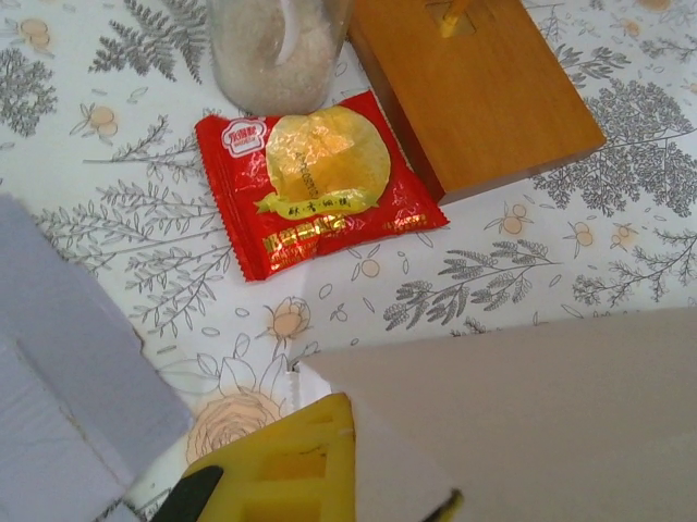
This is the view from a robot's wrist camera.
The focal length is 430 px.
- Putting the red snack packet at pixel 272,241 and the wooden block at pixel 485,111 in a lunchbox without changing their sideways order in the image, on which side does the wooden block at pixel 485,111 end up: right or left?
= right
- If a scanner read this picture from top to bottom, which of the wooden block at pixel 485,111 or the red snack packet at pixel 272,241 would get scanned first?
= the wooden block
